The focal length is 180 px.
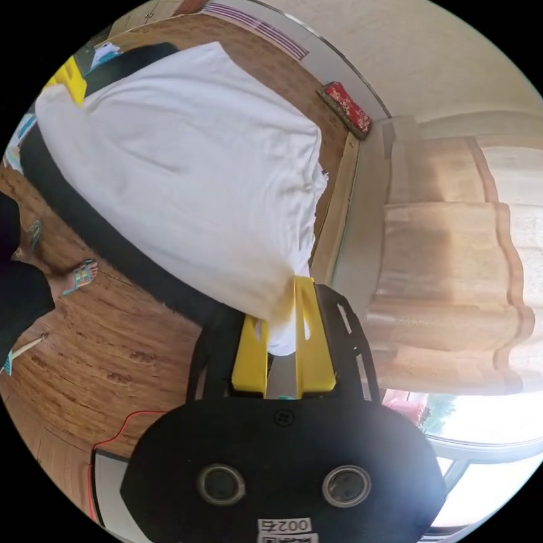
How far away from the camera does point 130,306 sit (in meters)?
0.896

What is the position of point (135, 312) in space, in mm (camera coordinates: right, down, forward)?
(-862, 242, 911)

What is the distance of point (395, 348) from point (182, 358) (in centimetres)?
124.5

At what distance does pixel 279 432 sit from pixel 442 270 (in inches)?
33.83

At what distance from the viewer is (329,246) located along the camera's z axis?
1.048m

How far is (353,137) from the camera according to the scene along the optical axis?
4.013 ft

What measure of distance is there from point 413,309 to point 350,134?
1.545 metres

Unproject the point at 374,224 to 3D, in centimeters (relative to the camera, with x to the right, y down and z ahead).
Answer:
(60.6, -28.8, 91.6)

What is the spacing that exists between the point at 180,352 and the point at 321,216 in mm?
1283

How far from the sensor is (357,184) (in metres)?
1.129

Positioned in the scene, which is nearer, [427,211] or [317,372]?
[317,372]

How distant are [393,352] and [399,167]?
1.126 metres

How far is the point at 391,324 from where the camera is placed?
1.933ft

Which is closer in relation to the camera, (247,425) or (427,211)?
(247,425)

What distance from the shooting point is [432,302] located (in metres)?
0.497

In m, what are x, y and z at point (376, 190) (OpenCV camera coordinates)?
(0.682, -0.547, 0.970)

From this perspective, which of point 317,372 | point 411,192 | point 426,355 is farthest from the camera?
point 411,192

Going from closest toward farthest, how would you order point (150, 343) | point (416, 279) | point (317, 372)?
point (317, 372)
point (416, 279)
point (150, 343)

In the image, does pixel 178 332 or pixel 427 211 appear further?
pixel 178 332

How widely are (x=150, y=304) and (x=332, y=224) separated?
126.6 cm

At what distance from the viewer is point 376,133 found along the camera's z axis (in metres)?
1.188

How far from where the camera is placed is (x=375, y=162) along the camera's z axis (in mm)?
1047

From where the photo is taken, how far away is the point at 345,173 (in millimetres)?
1160
